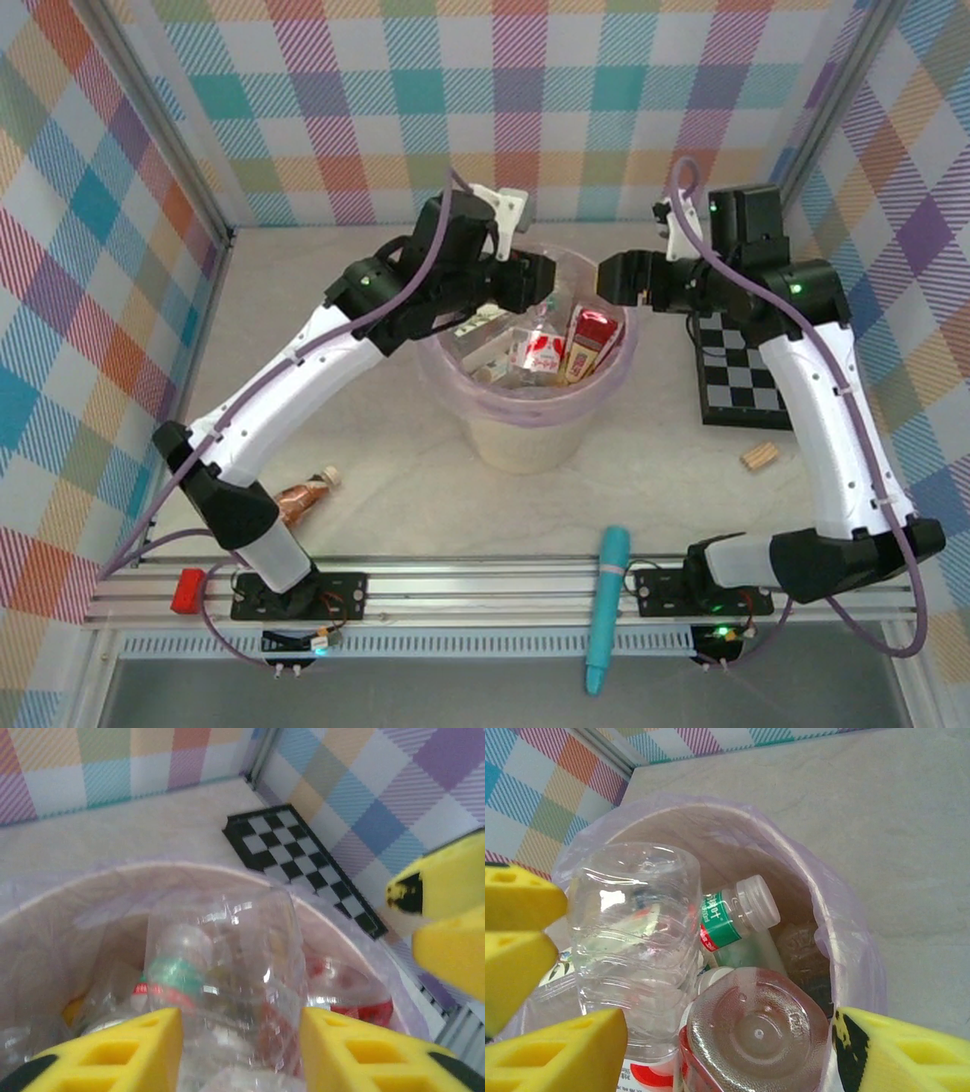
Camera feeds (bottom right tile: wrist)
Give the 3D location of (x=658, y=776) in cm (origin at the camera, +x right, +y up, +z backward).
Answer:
(-17.2, 35.0, -77.4)

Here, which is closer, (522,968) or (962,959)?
(522,968)

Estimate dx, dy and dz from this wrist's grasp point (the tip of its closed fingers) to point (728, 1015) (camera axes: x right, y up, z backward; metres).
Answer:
(0.001, -0.016, -0.052)

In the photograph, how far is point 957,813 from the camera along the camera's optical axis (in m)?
0.392

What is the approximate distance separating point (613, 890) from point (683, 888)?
1.42 inches

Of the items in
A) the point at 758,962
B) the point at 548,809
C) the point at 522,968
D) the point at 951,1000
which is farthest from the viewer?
the point at 548,809

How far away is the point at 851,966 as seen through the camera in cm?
13.1

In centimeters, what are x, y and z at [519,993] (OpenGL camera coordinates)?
(-8.1, -3.3, -11.7)

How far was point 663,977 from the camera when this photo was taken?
14.8 cm

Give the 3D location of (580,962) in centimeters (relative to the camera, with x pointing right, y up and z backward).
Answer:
(-7.2, -2.6, -14.9)

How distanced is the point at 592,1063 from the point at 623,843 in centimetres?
21.6

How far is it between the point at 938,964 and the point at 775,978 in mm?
306

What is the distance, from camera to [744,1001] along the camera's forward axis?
150 millimetres

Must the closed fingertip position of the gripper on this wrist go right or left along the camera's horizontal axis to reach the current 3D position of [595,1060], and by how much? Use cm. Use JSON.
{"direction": "left", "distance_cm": 3.3}

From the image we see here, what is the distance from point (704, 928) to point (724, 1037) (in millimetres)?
89

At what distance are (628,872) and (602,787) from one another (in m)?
0.816

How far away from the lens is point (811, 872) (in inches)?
5.94

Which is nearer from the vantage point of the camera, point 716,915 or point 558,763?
point 716,915

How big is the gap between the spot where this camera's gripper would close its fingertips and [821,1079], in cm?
6.1

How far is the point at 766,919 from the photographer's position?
0.206m

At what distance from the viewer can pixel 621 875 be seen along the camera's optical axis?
15.5 cm

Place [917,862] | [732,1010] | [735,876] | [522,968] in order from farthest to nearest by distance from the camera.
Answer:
[917,862]
[735,876]
[732,1010]
[522,968]

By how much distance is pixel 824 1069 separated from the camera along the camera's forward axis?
0.408ft

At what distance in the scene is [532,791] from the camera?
2.294 feet

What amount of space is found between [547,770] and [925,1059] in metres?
0.890

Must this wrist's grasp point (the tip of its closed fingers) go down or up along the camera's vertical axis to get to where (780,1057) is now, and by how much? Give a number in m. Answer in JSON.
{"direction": "down", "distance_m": 0.031}

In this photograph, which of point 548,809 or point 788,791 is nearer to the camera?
point 788,791
